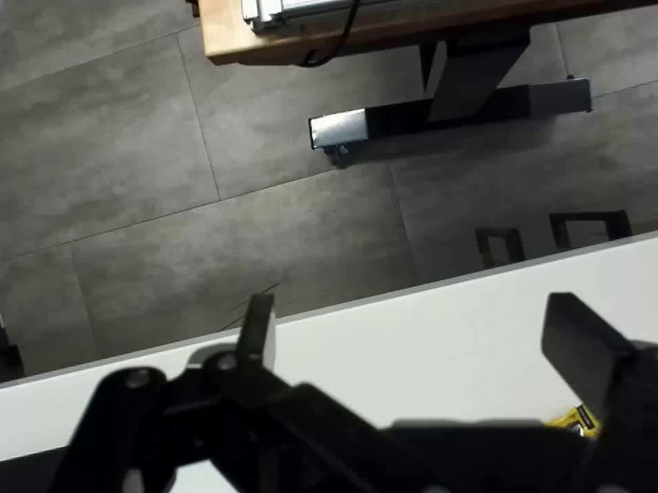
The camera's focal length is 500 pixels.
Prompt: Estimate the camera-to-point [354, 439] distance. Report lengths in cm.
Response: 8.5 cm

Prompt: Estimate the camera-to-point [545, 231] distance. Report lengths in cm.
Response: 73.6 cm

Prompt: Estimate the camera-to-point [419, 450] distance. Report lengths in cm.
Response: 8.6 cm

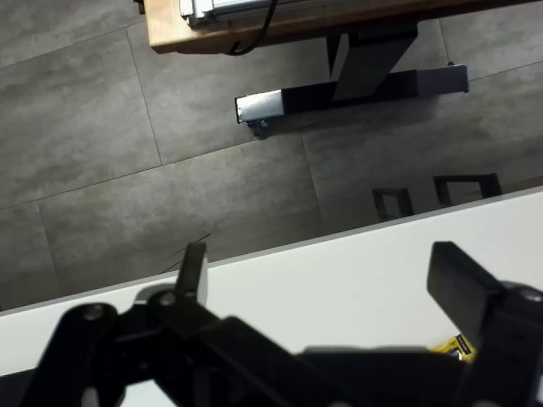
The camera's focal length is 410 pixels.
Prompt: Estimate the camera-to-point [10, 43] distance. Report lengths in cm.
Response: 138.4 cm

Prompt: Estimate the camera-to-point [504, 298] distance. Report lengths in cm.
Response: 12.3 cm

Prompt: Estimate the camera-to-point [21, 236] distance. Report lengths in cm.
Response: 142.7 cm

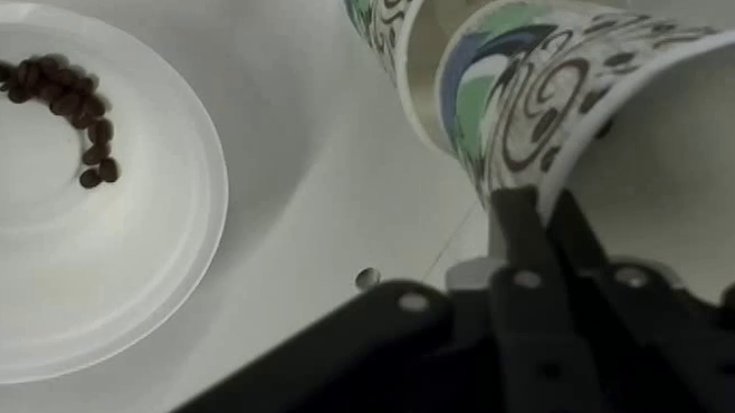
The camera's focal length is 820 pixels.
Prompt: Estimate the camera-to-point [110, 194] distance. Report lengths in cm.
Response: 36.6 cm

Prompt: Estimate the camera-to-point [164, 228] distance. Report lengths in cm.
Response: 35.3 cm

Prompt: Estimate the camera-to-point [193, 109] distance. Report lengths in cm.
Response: 30.7 cm

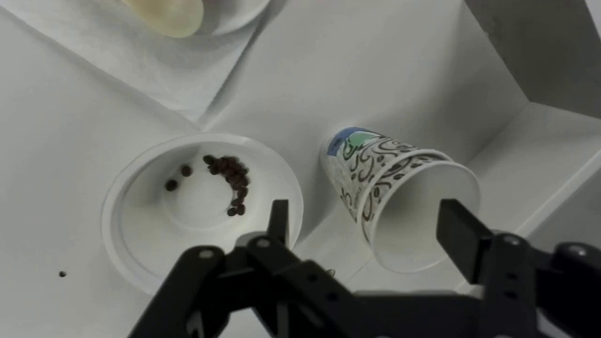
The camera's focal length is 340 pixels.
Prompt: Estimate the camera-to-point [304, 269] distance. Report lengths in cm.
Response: 9.7 cm

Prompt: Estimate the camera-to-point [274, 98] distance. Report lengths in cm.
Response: 30.4 cm

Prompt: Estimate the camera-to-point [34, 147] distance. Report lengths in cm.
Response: 25.9 cm

